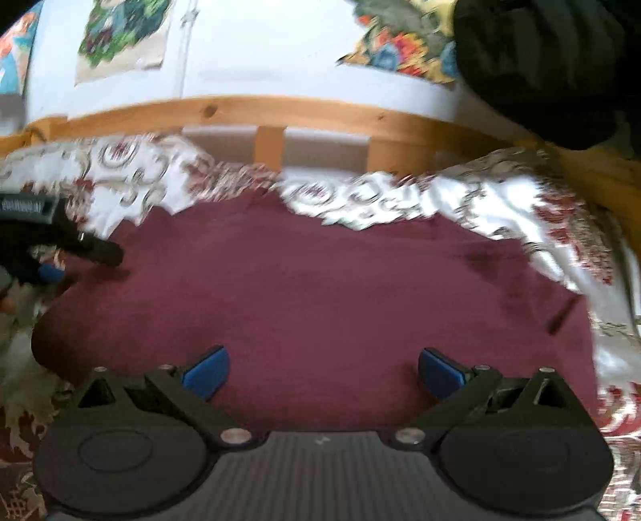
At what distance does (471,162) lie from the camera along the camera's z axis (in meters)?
0.402

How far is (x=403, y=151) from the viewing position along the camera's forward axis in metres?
0.459

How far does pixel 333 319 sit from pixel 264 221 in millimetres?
144

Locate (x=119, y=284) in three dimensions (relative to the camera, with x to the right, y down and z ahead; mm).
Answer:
(-171, 7, 206)

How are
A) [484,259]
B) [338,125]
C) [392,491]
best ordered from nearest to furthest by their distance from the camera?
[392,491], [484,259], [338,125]

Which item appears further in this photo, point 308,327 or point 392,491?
point 308,327

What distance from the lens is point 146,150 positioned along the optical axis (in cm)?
37.8

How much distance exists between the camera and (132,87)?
0.417m

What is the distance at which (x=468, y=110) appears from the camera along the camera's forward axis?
0.478 m

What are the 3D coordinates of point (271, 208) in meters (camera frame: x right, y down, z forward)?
(-0.059, -0.075, 0.320)

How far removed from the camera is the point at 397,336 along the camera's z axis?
0.644 feet

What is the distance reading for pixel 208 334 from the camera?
179mm

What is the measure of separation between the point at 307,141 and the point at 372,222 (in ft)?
0.750

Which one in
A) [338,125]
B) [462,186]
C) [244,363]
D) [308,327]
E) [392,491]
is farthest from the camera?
[338,125]

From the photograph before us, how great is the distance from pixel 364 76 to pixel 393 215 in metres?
0.315

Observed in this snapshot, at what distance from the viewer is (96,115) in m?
0.381

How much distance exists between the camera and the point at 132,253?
0.795 ft

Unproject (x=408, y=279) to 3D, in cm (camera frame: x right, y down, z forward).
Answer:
(7.0, 0.3, 24.5)

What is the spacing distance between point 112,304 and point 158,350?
6.8cm

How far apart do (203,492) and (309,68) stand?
22.89 inches

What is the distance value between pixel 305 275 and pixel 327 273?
19 millimetres

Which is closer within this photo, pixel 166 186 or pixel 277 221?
pixel 277 221

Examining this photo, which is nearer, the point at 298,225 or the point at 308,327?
the point at 308,327
